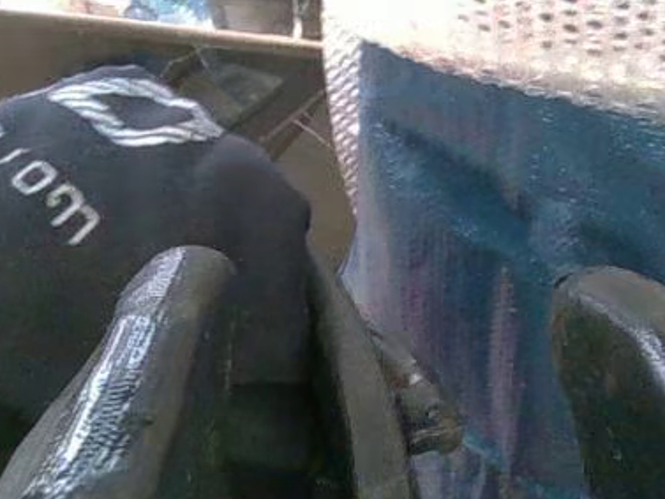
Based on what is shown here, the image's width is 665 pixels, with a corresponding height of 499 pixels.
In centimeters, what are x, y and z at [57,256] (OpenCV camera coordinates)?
(-5.1, 0.1, 13.5)

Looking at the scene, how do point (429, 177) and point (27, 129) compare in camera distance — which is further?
point (429, 177)

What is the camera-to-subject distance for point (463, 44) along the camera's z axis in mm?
256

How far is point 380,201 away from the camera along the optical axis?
366mm

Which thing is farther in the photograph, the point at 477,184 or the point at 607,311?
the point at 477,184

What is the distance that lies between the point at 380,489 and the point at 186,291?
4.4 cm

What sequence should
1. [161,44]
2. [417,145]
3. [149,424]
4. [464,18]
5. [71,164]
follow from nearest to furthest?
[149,424]
[71,164]
[464,18]
[417,145]
[161,44]

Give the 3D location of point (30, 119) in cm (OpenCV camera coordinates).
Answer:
(-6.4, -2.8, 15.3)

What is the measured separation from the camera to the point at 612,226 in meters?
0.28

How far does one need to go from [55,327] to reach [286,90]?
36.1cm

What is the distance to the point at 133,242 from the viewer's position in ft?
0.46

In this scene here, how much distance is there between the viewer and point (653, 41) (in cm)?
21.4

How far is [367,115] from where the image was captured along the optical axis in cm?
33.8

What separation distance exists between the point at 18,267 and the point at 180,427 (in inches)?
3.16

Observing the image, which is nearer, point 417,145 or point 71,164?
point 71,164

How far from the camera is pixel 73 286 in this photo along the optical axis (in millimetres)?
135

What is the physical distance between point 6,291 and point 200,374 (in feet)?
0.24

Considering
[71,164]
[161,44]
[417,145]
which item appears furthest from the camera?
[161,44]

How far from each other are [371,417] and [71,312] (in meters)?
0.06

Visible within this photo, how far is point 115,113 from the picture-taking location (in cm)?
15.9

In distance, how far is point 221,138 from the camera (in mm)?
162

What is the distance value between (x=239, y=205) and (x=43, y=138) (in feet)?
0.14

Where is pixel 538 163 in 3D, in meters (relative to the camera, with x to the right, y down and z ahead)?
(0.081, -0.034, 0.283)
